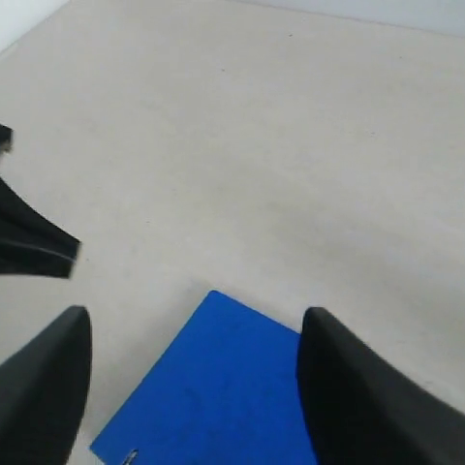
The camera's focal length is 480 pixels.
### Tell me the up/down offset of the binder at (219, 388) relative to the end effector's line of sight in the wrist image. Answer in inches. Roughly is fine. Reply in plain English.
The gripper's vertical error to the binder at (219, 388), expressed in its own frame, is 7 inches down.

### The gripper must shift which way to line up with the binder at (219, 388), left or right? Reply in plain English.
The binder at (219, 388) lies to the gripper's right.

